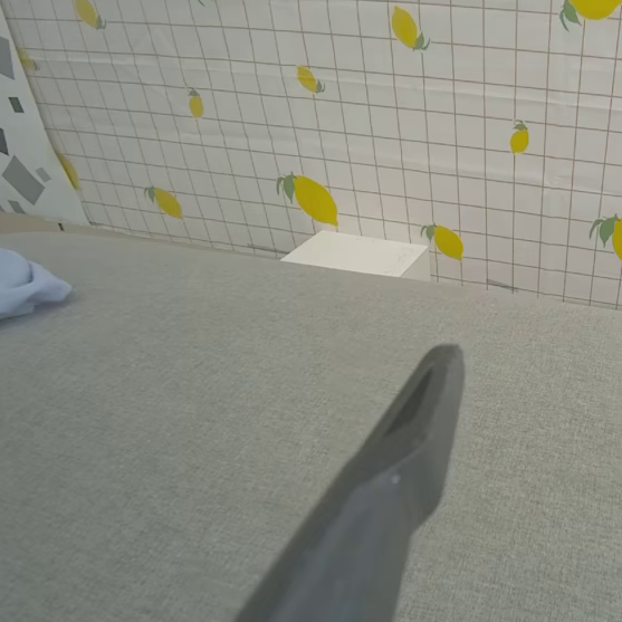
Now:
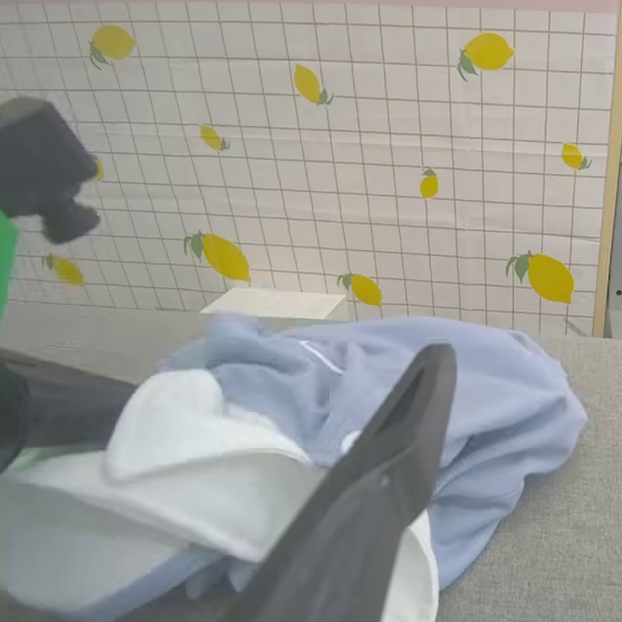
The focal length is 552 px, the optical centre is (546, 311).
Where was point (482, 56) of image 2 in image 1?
[588, 4]
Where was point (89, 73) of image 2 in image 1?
[193, 8]
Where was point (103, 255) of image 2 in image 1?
[201, 190]
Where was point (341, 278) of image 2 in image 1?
[424, 229]
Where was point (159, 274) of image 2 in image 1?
[252, 212]
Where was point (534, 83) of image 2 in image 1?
out of view
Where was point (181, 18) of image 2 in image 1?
out of view
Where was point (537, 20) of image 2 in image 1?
out of view
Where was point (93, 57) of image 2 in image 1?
out of view
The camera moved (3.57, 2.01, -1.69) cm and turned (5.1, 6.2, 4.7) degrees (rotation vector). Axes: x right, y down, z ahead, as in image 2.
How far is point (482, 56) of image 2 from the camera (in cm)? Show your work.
Same point in image 1: (588, 4)
Lens distortion: small
With the camera's turn undone = (588, 4) rotated by (-5.1, -6.2, -4.7) degrees = (505, 66)
Shift in x = 505 - 482 = 23 px
Pixels from centre = 505 - 546 = -41 px
Depth = (focal length · move right - pixels from centre · move ahead) / shift = (552 · 3.57 - (-41) · (-1.69)) / 23 = (1970.64 - 69.29) / 23 = 1901.35 / 23 = 82.7 cm
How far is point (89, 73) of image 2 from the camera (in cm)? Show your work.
Same point in image 1: (193, 8)
Lens distortion: too large to triangulate
Depth by eye ≈ 86.2 cm
